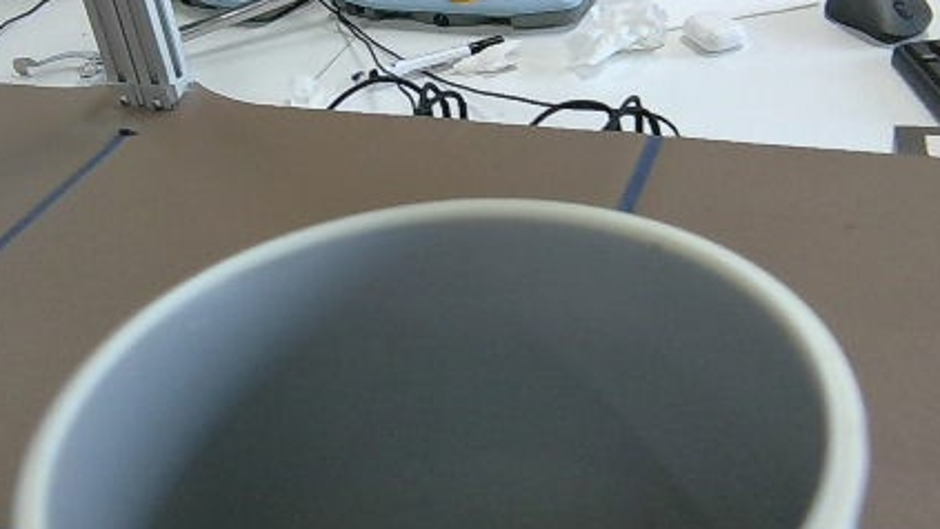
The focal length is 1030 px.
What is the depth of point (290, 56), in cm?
111.8
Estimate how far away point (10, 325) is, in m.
0.624
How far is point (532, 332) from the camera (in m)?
0.146
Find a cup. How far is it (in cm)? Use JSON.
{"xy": [465, 434], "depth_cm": 15.5}
